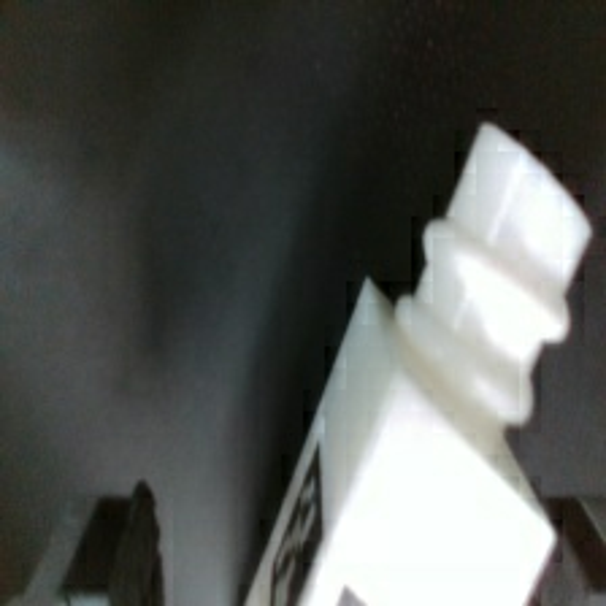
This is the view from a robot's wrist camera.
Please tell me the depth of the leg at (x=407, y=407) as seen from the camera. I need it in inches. 2.8 inches from the camera.
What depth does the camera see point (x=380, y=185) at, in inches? Looks like 3.6 inches.
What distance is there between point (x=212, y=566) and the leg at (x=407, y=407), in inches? About 2.3 inches, straight-line.
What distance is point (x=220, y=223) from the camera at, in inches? The depth is 3.6 inches.
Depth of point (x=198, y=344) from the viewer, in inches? Roughly 3.8 inches from the viewpoint.
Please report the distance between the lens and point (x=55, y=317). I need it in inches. About 3.7 inches from the camera.
